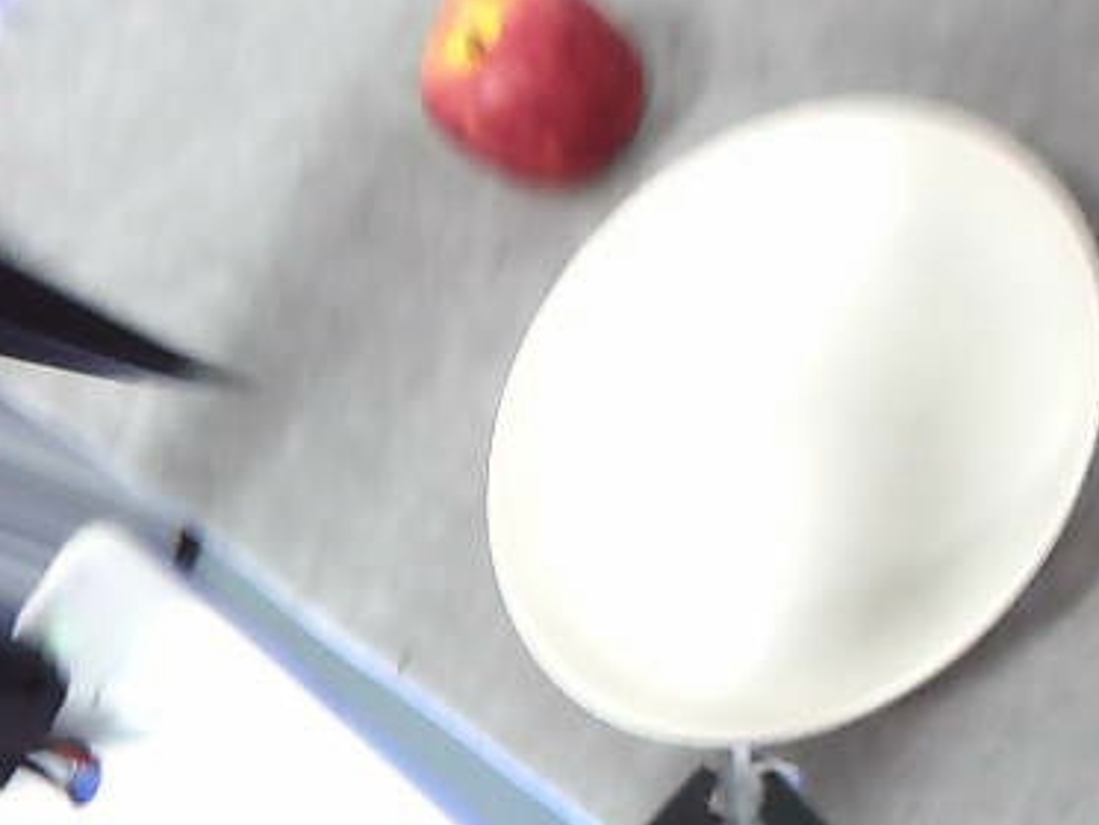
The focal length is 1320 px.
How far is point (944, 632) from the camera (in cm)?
35.2
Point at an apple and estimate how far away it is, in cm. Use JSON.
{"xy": [528, 72], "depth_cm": 44.3}
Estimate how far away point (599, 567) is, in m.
0.429
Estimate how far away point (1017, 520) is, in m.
0.360
